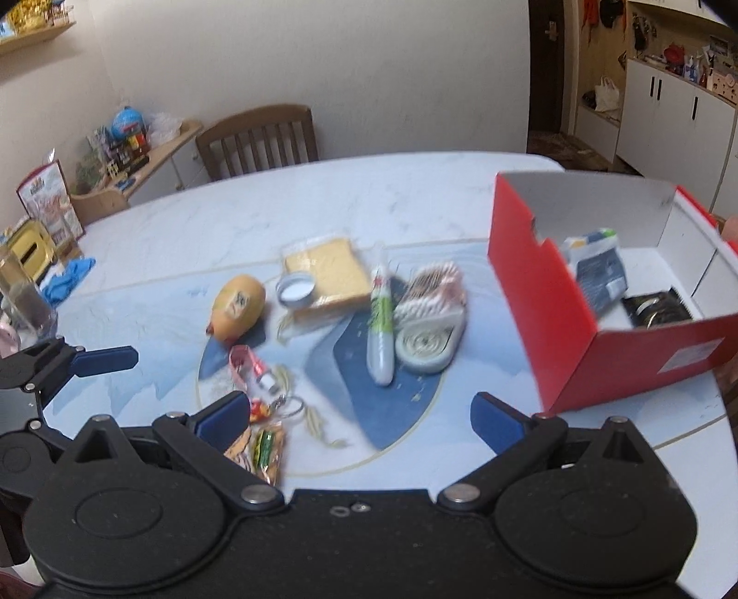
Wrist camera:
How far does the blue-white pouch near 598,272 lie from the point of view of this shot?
28.4 centimetres.
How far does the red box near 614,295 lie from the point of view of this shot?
28.3 centimetres.
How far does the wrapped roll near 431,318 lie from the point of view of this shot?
28.1 centimetres.
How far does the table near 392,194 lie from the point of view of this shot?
49.9 centimetres.
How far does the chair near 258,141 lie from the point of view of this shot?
112.3 centimetres.
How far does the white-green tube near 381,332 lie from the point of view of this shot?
29.2 centimetres.
